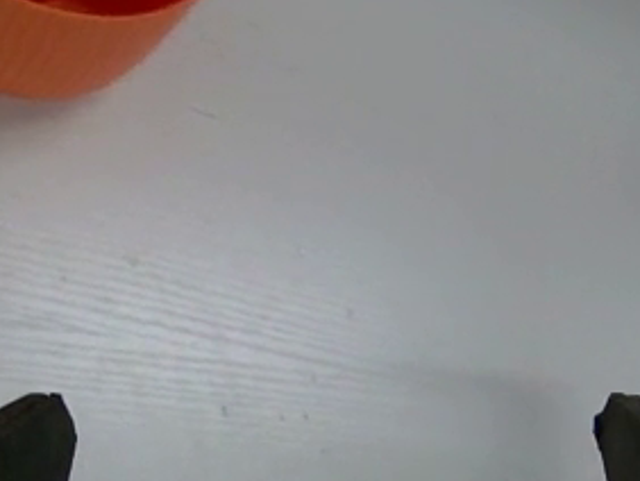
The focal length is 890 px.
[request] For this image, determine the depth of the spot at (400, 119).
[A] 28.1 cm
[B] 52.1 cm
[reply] B
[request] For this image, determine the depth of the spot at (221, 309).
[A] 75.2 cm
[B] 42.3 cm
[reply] B
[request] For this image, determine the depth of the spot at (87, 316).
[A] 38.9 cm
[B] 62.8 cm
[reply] A
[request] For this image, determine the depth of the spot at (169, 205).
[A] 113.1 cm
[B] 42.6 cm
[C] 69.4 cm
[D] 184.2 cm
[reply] B
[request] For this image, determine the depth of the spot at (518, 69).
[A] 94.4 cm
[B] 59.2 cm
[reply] B
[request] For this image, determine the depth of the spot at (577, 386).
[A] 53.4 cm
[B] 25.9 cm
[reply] A
